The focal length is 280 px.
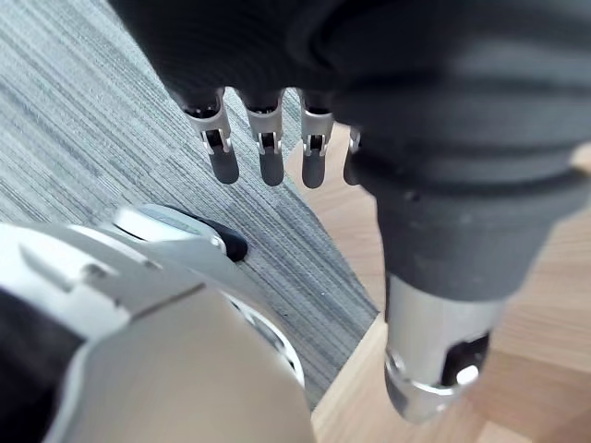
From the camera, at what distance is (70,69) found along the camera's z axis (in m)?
0.532

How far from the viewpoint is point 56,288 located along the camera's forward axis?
10.1 centimetres

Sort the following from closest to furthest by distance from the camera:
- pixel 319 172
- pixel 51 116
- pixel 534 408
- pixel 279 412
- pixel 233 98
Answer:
1. pixel 279 412
2. pixel 319 172
3. pixel 534 408
4. pixel 51 116
5. pixel 233 98

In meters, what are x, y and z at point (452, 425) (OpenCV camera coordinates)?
(0.330, 0.438, 0.625)

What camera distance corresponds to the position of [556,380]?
354 mm

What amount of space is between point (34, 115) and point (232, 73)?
2.166 feet

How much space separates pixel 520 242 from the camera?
4.6 centimetres

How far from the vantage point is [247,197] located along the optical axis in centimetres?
61.7

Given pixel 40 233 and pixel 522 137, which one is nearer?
pixel 522 137

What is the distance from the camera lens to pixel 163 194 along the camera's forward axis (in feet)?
1.833

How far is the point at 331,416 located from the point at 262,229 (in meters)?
0.404

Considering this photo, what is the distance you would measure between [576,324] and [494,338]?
12.1cm

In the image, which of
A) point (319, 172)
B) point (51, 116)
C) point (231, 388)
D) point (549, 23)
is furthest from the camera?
point (51, 116)

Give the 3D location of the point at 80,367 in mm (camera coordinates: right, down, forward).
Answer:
(-64, 40, 80)

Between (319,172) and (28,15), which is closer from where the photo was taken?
(319,172)

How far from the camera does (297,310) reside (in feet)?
2.026

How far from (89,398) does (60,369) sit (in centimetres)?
1.2

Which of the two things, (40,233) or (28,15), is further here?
(28,15)

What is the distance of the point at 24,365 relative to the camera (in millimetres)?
79

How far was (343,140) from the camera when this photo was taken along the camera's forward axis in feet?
1.293

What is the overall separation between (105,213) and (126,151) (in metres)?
0.126

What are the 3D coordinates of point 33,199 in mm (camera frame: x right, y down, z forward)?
(-469, -51, 483)

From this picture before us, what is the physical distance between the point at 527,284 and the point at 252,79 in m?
0.359
